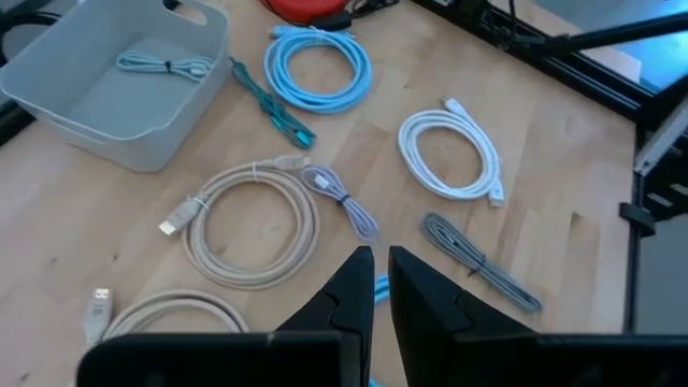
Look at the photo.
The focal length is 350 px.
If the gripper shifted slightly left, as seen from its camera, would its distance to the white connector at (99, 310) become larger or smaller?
smaller

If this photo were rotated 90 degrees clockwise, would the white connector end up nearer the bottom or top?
top

